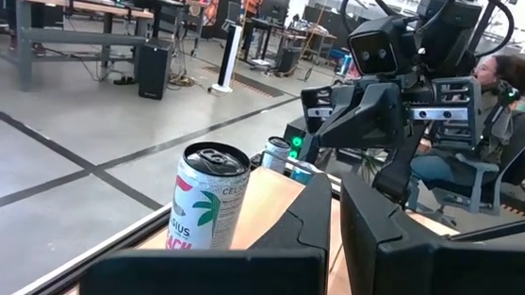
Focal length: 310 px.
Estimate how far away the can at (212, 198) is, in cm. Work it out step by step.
True size ~ 5.3 cm
Endpoints: (174, 192), (241, 203)
Size in pixels = sqrt((241 - 174)**2 + (203 - 192)**2) = 68 px
Distance = focal length * true size / size in pixels = 310 * 5.3 / 68 = 24.2 cm
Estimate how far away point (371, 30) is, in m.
0.281
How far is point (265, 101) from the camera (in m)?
4.610
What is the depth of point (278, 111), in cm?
433.1
